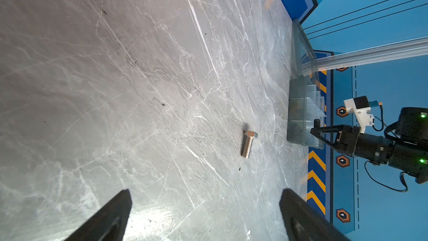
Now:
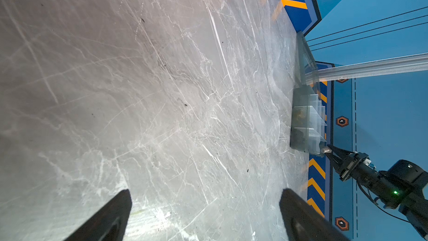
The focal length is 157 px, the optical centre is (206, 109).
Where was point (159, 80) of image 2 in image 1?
[128, 79]
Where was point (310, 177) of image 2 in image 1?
[309, 170]
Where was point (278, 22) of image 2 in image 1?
[271, 9]
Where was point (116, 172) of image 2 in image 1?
[80, 184]
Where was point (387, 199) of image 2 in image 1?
moved
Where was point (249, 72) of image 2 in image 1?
[238, 65]
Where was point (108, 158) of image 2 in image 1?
[69, 169]
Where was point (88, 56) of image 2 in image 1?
[35, 56]
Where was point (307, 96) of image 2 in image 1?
[303, 87]
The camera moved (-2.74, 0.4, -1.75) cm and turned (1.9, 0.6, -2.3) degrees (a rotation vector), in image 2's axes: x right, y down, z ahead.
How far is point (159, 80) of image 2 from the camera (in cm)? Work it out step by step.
In image 1: (128, 79)
Lens distortion: small
Without the rotation = (128, 79) rotated by (-1.9, -0.6, 2.3) degrees = (128, 81)
Parallax in x = 128 - 159 = -31 px
Pixels from centre = 128 - 206 = -78 px
Depth = (focal length * move right - pixels from centre * move ahead) / parallax = (157 * (-2.74) - (-78) * (-1.75)) / (-31) = (-430.18 - 136.5) / (-31) = -566.68 / (-31) = 18.3 cm
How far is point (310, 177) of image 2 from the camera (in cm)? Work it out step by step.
In image 1: (309, 170)
Lens distortion: small
Without the rotation = (309, 170) rotated by (-1.9, -0.6, 2.3) degrees = (305, 180)
Parallax in x = 305 - 310 = -5 px, too small to triangulate
Estimated depth ~ 73.9 cm
